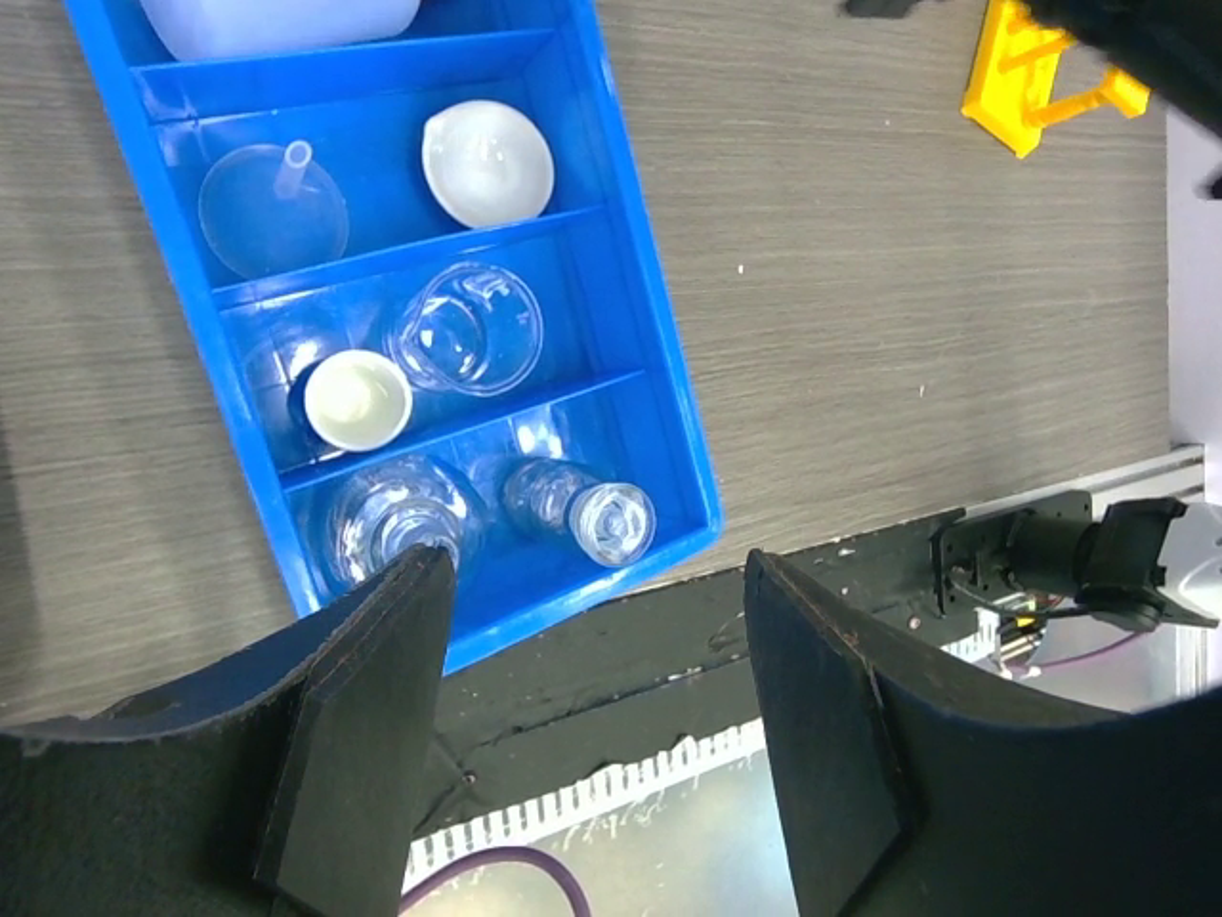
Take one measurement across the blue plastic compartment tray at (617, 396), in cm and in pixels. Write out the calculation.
Real size: about 19.6 cm
Opposite edges: (203, 357), (641, 191)
Size in pixels = sqrt((641 - 203)^2 + (357 - 191)^2) = 468 px
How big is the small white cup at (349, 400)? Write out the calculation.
Real size: about 4.5 cm
Opposite edges: (304, 400), (411, 400)
Size in pixels = 411 - 304 = 107 px
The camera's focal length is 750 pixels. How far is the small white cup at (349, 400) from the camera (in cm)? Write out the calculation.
Distance = focal length * real size / size in pixels = 750 * 4.5 / 107 = 31.5 cm
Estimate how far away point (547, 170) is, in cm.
37.6
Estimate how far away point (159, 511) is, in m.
0.336
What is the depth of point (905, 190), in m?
0.542
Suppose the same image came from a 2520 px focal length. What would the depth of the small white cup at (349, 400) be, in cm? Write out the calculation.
Distance = focal length * real size / size in pixels = 2520 * 4.5 / 107 = 106.0 cm
